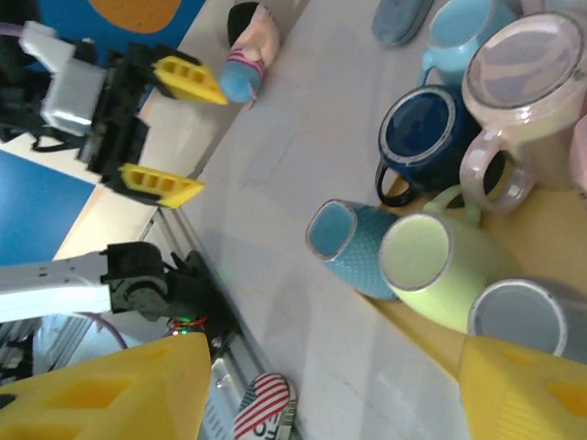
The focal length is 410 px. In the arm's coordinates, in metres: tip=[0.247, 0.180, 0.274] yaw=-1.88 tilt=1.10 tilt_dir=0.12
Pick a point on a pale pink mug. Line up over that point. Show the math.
Pale pink mug: pixel (533, 62)
Going straight down, the gripper lands at: (576, 397)
Gap right in the image ≈ 0.043 m, after correcting for the viewing angle (in raw pixels, the point is left of the landing spot)
Gap up in the image ≈ 0.187 m
Image right, in the arm's axes = (cos(yaw), sin(yaw)) = (cos(-1.88), sin(-1.88)) = (-0.304, -0.953)
Image up, in the arm's axes = (-sin(yaw), cos(yaw)) = (0.953, -0.304)
Move = gap right · image right + gap up · image up = 0.043 · (-0.304, -0.953) + 0.187 · (0.953, -0.304) = (0.165, -0.098) m
New position = tip + move = (0.247, 0.180) + (0.165, -0.098) = (0.412, 0.082) m
Distance to move = √(0.165² + (-0.098)²) = 0.192 m
Lined up before the move (within 0.02 m)? 0.192 ≥ 0.02, so no
